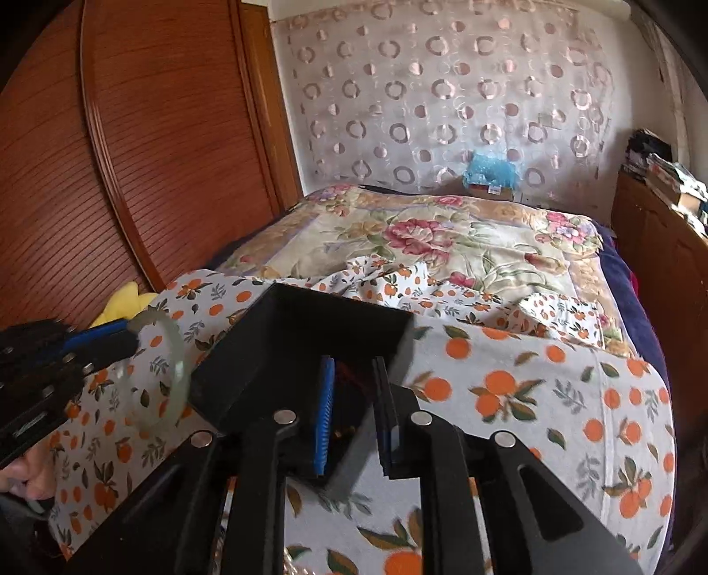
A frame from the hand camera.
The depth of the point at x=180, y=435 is 18.3cm.
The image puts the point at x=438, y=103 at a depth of 137.7cm.
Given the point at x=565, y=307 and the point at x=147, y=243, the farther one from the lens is the point at x=147, y=243.
